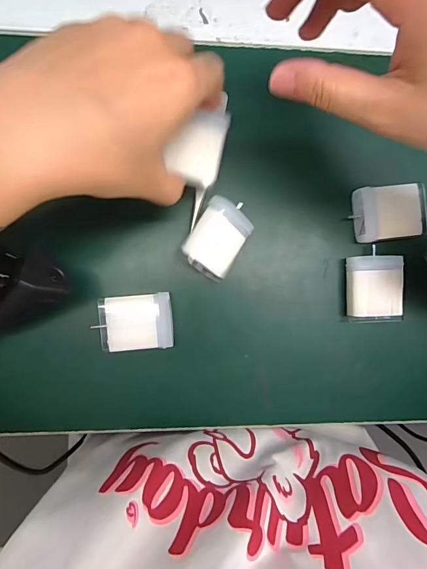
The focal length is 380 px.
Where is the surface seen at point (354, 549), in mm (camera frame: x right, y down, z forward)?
(79, 148, 206)

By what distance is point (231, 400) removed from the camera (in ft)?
0.967

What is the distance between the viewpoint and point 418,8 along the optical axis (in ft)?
0.477

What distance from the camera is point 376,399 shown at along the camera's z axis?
1.038 feet

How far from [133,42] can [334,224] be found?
0.646 ft

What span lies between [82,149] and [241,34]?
0.681 ft

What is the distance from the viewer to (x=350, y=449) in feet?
0.883

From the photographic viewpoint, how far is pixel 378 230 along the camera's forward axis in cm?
29.0

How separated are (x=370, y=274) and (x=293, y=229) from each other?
68 millimetres

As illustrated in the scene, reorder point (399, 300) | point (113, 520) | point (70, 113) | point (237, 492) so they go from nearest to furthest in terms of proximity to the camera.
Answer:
point (70, 113), point (113, 520), point (237, 492), point (399, 300)

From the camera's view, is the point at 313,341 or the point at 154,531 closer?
the point at 154,531

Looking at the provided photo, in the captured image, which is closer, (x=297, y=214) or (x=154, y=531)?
(x=154, y=531)

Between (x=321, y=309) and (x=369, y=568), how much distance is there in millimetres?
171

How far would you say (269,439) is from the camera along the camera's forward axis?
0.956ft

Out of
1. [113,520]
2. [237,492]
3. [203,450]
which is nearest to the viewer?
[113,520]

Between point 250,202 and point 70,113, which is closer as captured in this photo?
point 70,113

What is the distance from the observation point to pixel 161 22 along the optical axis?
0.968 feet

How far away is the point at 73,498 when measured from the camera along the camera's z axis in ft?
0.720

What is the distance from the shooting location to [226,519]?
20.9 cm

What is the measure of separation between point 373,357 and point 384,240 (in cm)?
9.7

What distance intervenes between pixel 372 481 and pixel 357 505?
2.0cm

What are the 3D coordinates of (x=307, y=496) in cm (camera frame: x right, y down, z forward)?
(6.2, 14.0, 24.3)

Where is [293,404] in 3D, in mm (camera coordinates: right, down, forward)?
(64, 97, 299)
